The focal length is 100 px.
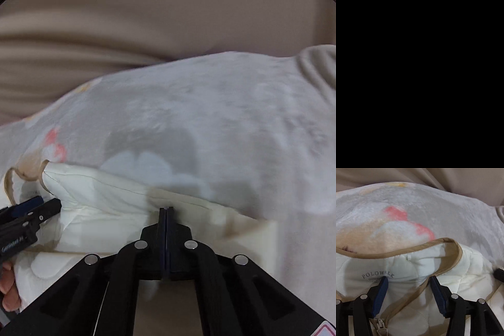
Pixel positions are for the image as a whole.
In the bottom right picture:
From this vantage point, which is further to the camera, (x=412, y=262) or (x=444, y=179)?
(x=444, y=179)

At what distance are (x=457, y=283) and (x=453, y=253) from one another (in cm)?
4.3

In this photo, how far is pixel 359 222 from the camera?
11.6cm

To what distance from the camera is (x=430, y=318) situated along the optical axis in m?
0.094

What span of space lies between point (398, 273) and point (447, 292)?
55mm

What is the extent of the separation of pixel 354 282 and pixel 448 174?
0.289 meters

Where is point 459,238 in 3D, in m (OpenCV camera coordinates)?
(0.072, -0.025, 0.166)

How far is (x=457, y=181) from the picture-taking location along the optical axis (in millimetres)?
200

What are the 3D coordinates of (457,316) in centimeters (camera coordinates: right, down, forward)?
(2.7, 4.4, 5.2)

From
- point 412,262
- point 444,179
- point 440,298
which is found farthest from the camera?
point 444,179

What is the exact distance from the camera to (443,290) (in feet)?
0.276

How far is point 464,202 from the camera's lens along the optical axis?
0.827 ft

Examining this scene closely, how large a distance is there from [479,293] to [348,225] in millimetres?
230

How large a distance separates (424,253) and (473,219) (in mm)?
207

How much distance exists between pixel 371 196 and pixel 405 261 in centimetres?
15.2

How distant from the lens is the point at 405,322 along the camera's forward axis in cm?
8.6

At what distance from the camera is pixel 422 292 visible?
0.105 meters

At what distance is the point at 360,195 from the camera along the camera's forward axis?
14.8cm

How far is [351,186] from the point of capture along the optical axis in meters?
0.138

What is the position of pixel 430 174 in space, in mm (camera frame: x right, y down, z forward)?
(31, -184, 176)

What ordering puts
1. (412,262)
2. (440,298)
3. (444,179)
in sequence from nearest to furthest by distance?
1. (440,298)
2. (412,262)
3. (444,179)

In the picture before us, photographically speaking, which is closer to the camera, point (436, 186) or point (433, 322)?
point (433, 322)

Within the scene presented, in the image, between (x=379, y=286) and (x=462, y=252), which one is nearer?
(x=379, y=286)
